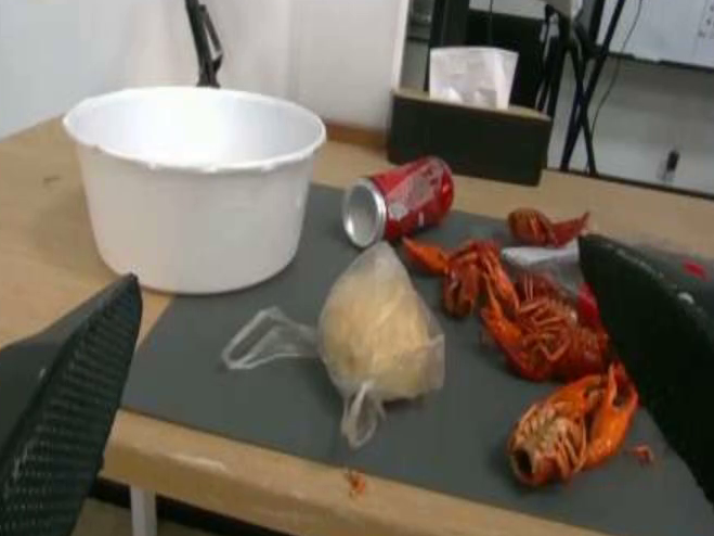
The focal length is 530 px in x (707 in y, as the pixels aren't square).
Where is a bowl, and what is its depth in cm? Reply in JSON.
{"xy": [195, 174], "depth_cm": 38.4}
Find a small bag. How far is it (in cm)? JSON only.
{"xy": [376, 339], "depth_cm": 32.8}
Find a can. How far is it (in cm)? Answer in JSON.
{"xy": [409, 198], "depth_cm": 54.9}
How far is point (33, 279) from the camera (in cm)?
45.0
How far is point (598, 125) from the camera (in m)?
2.755
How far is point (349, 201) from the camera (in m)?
0.538
